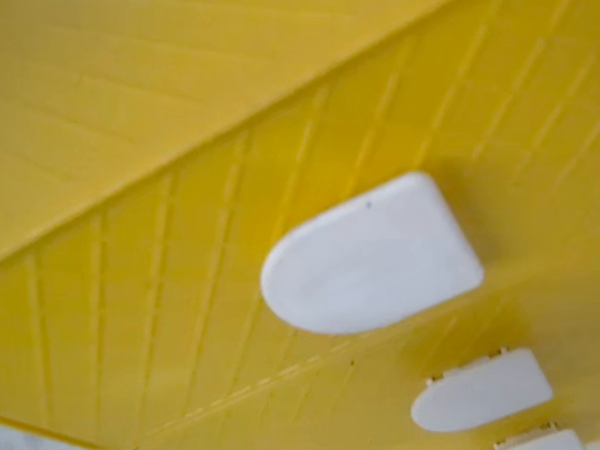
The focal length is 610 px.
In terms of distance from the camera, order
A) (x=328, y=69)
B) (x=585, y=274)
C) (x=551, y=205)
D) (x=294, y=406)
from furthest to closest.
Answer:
(x=294, y=406) → (x=585, y=274) → (x=551, y=205) → (x=328, y=69)

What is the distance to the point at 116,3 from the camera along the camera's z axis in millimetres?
130

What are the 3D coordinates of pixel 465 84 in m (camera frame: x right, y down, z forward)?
(0.025, -0.019, 0.088)

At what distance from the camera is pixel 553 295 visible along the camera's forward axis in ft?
0.452

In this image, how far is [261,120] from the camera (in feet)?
0.291

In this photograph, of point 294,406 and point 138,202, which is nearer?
point 138,202

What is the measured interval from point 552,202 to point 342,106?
4.9 cm

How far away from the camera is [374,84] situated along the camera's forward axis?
0.283ft

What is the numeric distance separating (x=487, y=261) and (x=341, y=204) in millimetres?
38

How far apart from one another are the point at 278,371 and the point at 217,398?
17 millimetres

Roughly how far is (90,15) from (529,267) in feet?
0.348

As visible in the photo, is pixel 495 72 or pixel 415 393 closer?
pixel 495 72

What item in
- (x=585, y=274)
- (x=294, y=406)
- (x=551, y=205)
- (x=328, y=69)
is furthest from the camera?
(x=294, y=406)

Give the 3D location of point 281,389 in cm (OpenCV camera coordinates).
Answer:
(-0.3, 3.8, 15.1)

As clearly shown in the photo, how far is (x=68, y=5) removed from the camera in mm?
142

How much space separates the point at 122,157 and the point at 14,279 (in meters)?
0.028

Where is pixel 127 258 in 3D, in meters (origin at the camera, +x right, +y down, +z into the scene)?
(-0.028, 0.005, 0.106)

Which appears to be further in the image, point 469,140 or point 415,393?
point 415,393

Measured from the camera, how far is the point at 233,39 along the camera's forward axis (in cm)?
10.2

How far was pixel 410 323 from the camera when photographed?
0.444ft

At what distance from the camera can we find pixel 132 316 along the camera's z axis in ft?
0.388

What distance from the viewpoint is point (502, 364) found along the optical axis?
152 millimetres

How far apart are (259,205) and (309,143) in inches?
0.58
